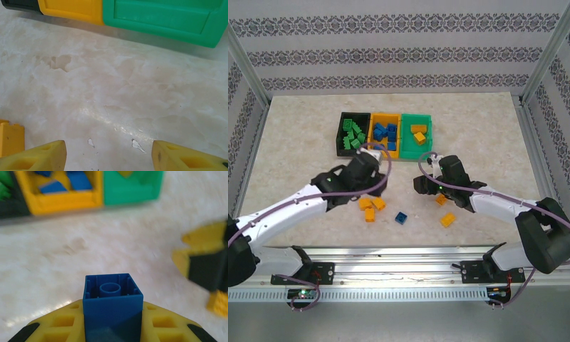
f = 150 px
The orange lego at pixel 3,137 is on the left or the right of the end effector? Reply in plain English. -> To center on the orange lego at pixel 3,137, the arm must translate left.
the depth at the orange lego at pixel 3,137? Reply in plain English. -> The camera's distance to the orange lego at pixel 3,137 comes out to 18.0 cm.
